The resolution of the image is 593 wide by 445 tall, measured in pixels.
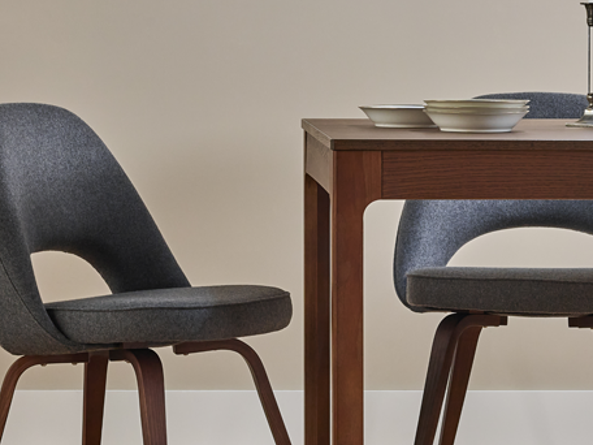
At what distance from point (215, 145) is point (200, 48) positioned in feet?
0.69

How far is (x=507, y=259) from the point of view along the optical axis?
336cm

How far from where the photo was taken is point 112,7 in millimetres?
3242

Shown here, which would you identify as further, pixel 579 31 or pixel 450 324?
pixel 579 31

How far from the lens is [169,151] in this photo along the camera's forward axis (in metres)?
3.27

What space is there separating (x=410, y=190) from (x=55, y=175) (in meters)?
0.79

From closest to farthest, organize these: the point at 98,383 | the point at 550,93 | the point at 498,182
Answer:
the point at 498,182 → the point at 98,383 → the point at 550,93

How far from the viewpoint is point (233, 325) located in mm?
2434

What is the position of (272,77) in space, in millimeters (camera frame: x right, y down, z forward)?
(-54, -315, 3281)

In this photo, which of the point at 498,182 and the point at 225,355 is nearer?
the point at 498,182

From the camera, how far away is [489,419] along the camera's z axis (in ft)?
11.0

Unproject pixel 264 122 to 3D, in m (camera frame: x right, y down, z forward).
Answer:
(-0.07, -0.22, 3.29)

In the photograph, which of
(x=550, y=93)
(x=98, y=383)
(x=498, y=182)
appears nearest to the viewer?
(x=498, y=182)

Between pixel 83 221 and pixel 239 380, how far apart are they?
2.34ft

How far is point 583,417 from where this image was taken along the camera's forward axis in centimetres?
334

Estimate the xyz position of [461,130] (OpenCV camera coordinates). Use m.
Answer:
(0.25, -0.14, 2.29)

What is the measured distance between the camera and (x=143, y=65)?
3255mm

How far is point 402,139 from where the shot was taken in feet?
7.18

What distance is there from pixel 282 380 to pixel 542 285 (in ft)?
2.78

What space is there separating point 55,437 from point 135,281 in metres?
0.63

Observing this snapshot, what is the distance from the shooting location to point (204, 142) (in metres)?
3.28

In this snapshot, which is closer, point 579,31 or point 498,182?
point 498,182

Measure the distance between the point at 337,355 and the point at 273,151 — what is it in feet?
3.64
